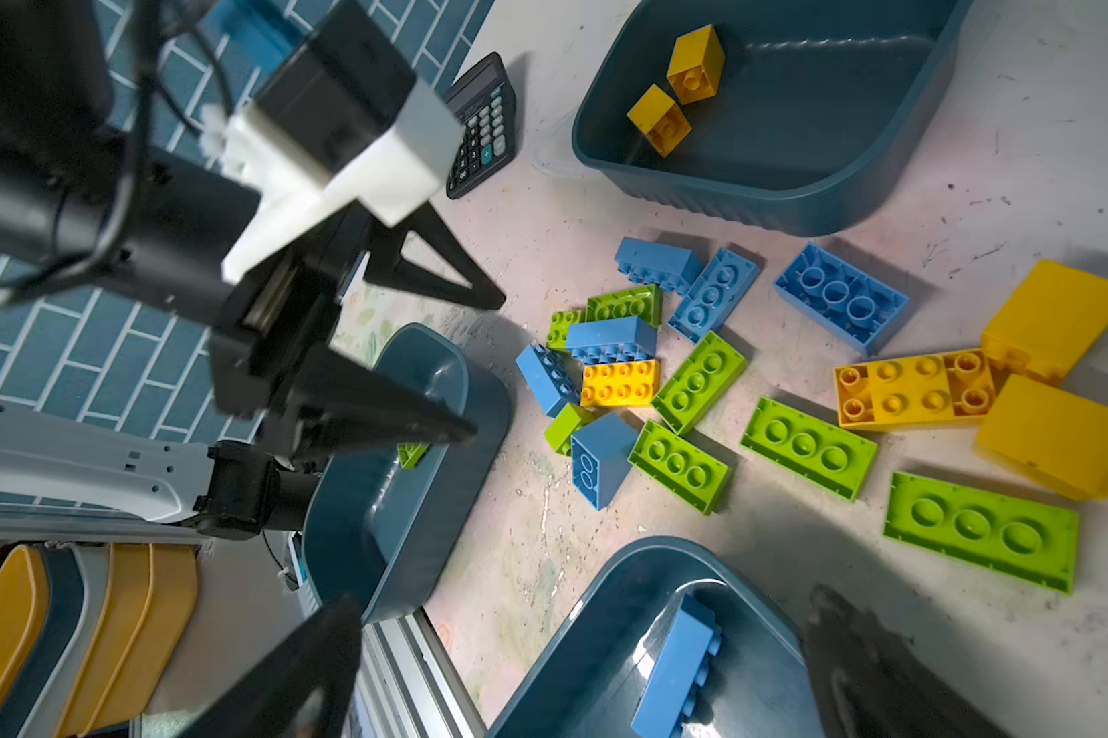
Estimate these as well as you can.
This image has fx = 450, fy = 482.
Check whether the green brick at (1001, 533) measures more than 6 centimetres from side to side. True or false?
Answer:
False.
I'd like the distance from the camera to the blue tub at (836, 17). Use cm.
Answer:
31.9 centimetres.
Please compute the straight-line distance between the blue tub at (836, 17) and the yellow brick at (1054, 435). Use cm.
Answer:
28.8 centimetres.
